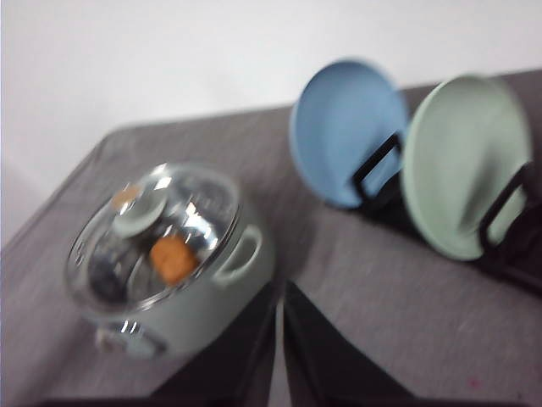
[request] In the actual world, the point at (348, 326) is how far from the point at (273, 39)? (Unit: mm) A rough figure will do.
[reply] 561 millimeters
[request] In the actual world, the point at (218, 346) is how far from the point at (332, 287)? (Unit: mm) A rough figure will do.
[reply] 421 millimeters
[request] In the actual world, the point at (152, 277) is how far from the point at (403, 225)? (Unit: mm) A rough figure will do.
[reply] 346 millimeters
[request] Please report the distance between the lens and the point at (218, 346). (Unit: mm) A rough figure will do.
[reply] 85 millimeters
[request] How do the point at (503, 101) and the point at (273, 39) compare, which is closer to the camera?
[reply] the point at (503, 101)
[request] distance from camera to the point at (152, 277)? (Unit: mm) A rough figure will do.
[reply] 533 millimeters
